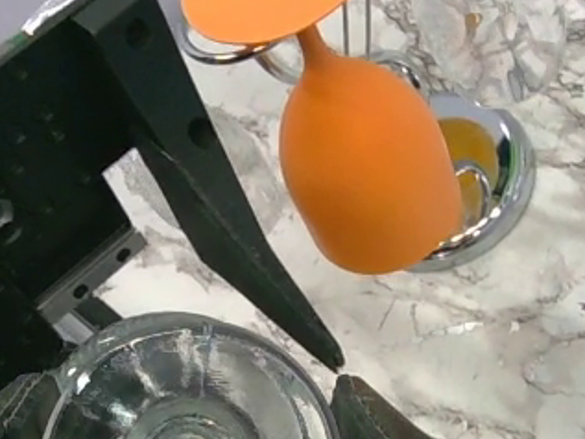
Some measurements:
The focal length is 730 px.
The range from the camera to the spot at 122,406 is 123 millimeters.
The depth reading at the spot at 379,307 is 578 millimeters.
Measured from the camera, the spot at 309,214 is 355 millimeters away.
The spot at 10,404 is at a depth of 115 millimeters.
